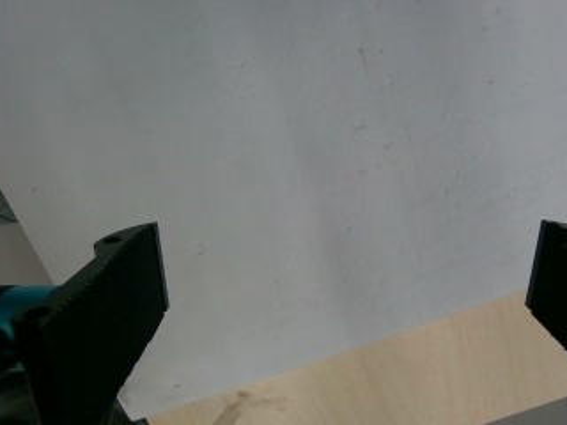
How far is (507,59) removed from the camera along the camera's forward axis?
224 mm

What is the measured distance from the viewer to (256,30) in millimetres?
224

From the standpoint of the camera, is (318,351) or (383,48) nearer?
(383,48)

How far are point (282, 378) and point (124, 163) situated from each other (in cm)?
19.0

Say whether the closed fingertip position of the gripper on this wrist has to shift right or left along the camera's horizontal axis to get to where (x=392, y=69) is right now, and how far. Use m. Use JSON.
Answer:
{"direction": "right", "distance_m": 0.051}

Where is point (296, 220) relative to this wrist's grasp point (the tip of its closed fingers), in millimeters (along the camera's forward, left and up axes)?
(136, 6, 1)

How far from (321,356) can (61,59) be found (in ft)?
0.819

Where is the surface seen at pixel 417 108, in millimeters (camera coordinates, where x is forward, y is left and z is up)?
(231, -82, 64)

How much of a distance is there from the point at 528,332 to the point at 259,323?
0.661 feet

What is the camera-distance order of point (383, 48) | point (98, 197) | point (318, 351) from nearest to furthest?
point (383, 48) < point (98, 197) < point (318, 351)

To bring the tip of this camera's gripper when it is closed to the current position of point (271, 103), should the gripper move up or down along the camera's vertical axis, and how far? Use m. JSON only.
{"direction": "up", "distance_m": 0.072}

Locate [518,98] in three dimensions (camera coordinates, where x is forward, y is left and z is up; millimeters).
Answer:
(229, -145, 71)

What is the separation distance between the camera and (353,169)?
240mm

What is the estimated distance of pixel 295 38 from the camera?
8.84 inches

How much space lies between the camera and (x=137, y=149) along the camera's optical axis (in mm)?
240

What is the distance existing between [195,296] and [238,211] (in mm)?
65

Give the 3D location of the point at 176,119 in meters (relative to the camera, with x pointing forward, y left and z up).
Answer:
(0.236, 0.064, 0.056)

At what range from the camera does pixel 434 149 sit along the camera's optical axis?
23.6cm

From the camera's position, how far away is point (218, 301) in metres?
0.261

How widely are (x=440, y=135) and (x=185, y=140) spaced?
15.8 cm

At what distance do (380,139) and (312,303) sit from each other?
4.61 inches

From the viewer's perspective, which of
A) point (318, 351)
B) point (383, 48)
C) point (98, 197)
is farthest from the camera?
point (318, 351)

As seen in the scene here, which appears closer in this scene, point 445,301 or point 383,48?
point 383,48

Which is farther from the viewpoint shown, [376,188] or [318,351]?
[318,351]

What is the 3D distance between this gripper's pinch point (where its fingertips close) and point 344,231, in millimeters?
139

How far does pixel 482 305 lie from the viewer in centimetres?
27.2

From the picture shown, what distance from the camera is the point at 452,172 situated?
0.785 feet
